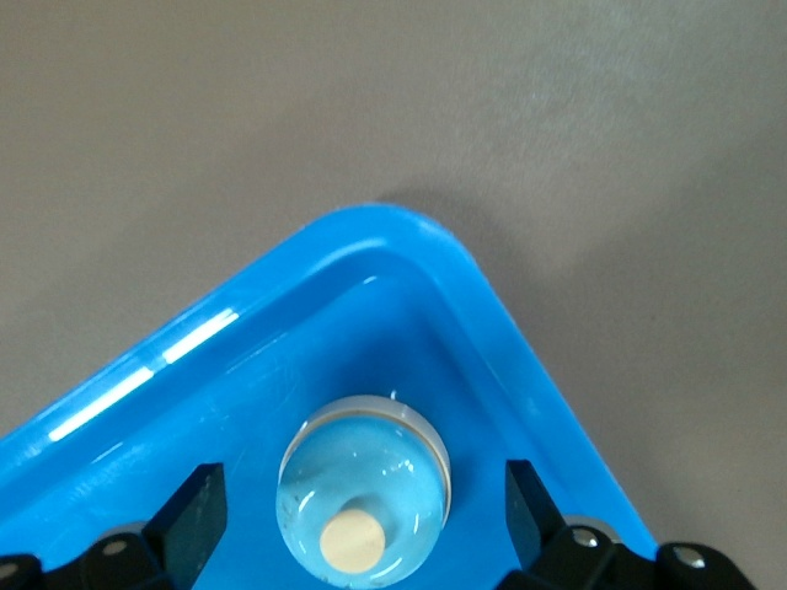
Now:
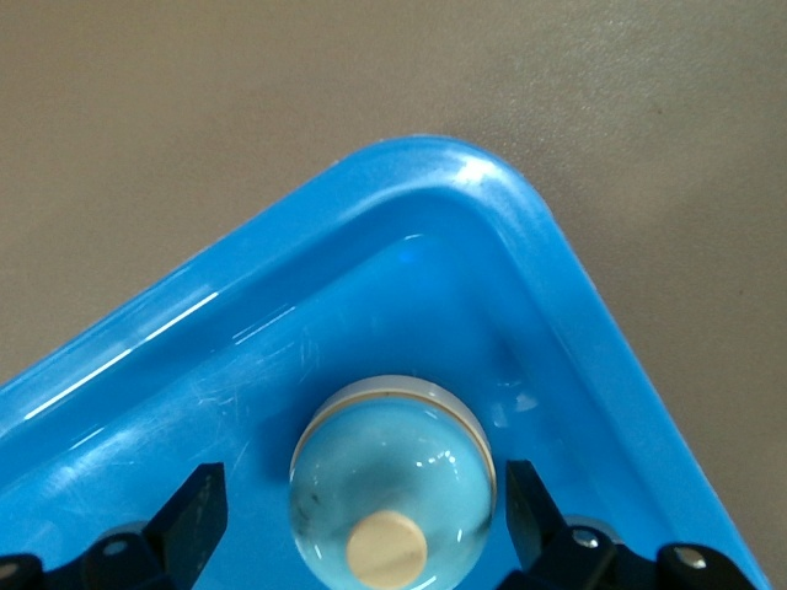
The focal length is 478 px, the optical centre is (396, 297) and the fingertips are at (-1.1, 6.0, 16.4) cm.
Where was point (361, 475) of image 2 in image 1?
[335, 481]
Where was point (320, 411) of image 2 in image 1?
[304, 425]
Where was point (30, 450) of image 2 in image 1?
[59, 465]
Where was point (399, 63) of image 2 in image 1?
[358, 132]
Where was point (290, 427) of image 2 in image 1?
[279, 438]
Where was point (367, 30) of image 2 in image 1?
[331, 105]
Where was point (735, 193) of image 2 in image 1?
[645, 235]
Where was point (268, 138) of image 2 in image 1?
[252, 196]
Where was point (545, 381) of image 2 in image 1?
[487, 399]
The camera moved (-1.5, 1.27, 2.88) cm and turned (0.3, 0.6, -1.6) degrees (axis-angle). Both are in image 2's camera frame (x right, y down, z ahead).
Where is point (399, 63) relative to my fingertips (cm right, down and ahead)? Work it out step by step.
Same point in image 1: (358, 132)
Lens distortion: small
Without the rotation = (358, 132) rotated by (-0.3, -0.6, 1.6) degrees = (358, 134)
Disparity in y = 134 - 63 = 71 px
Pixels from centre = 134 - 297 = -163 px
Depth = (focal length × move down - pixels from centre × move ahead) / disparity = (478 × 1.27 - (-163) × 2.88) / 71 = (607.06 - (-469.44)) / 71 = 1076.5 / 71 = 15.2 cm
Right of the camera = (x - centre x) × depth / focal length = (399 - 396) × 15.2 / 478 = 0.1 cm
Down from the camera = (y - centre y) × depth / focal length = (63 - 297) × 15.2 / 478 = -7.4 cm
Offset = (right, down, depth) - fingertips = (0.1, -7.4, 15.2) - (-1.1, 6.0, 16.4) = (1.2, -13.4, -1.2) cm
Is that point where the fingertips would close? no
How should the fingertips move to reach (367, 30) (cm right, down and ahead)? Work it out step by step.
Same point in image 1: (331, 105)
Lens distortion: small
Without the rotation = (331, 105) rotated by (-0.3, -0.6, 1.6) degrees = (331, 106)
Disparity in y = 106 - 30 = 76 px
Pixels from centre = 106 - 297 = -191 px
Depth = (focal length × move down - pixels from centre × move ahead) / disparity = (478 × 1.27 - (-191) × 2.88) / 76 = (607.06 - (-550.08)) / 76 = 1157.14 / 76 = 15.2 cm
Right of the camera = (x - centre x) × depth / focal length = (367 - 396) × 15.2 / 478 = -0.9 cm
Down from the camera = (y - centre y) × depth / focal length = (30 - 297) × 15.2 / 478 = -8.5 cm
Offset = (right, down, depth) - fingertips = (-0.9, -8.5, 15.2) - (-1.1, 6.0, 16.4) = (0.2, -14.5, -1.2) cm
Is that point where the fingertips would close? no
